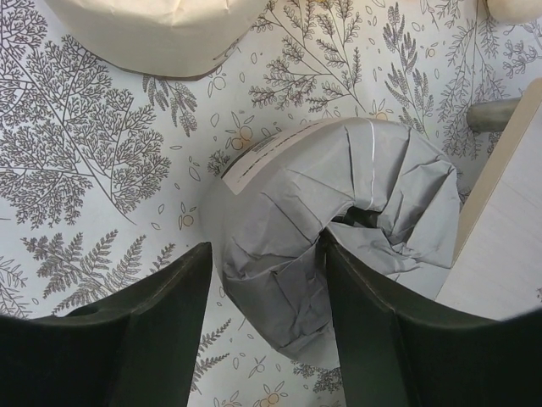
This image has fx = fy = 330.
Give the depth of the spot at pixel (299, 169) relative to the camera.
12.8 centimeters
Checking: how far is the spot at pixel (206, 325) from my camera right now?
24.4 centimeters
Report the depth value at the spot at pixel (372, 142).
13.4 centimeters
